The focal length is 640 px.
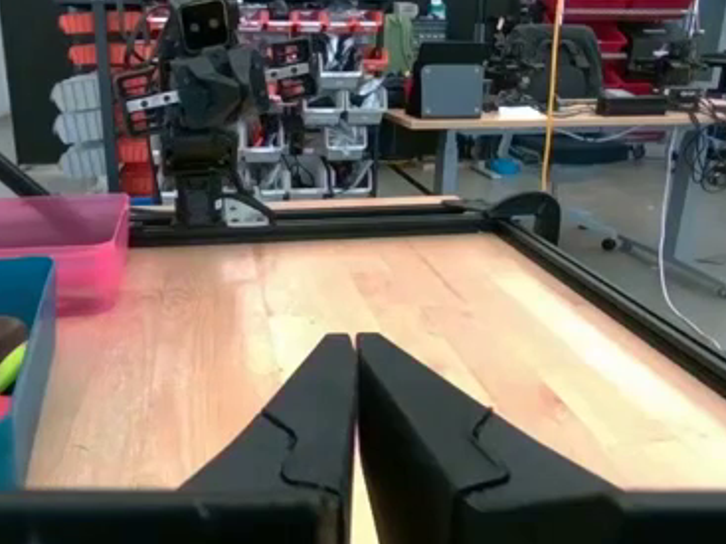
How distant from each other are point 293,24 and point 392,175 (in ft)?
6.432

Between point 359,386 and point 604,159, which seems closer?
point 359,386

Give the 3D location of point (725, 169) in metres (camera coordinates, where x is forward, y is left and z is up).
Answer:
(3.542, -1.858, 0.537)

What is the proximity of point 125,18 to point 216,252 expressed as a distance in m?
2.096

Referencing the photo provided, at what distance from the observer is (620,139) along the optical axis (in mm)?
3595

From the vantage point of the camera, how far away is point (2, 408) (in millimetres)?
365

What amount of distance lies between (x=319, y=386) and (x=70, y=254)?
0.499 meters

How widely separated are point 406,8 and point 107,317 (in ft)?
7.528

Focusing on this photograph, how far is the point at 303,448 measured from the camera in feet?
0.219

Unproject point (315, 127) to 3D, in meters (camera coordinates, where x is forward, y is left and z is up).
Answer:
(2.360, 0.180, 0.533)

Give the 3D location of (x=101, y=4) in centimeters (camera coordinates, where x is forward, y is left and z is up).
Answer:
(234.0, 100.3, 102.7)

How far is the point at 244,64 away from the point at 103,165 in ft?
7.777

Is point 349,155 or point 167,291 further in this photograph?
point 349,155

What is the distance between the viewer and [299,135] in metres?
2.376

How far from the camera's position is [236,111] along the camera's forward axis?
55.6cm

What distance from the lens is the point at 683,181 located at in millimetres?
3015

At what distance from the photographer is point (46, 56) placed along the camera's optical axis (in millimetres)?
3456

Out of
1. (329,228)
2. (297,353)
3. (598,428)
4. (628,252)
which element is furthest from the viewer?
(628,252)

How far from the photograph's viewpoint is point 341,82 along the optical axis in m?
2.273

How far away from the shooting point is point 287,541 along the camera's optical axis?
0.036m

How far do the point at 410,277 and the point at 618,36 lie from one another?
5075 millimetres

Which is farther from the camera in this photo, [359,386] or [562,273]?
[562,273]

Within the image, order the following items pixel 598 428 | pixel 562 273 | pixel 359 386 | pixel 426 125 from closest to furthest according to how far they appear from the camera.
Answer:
pixel 359 386 → pixel 598 428 → pixel 562 273 → pixel 426 125
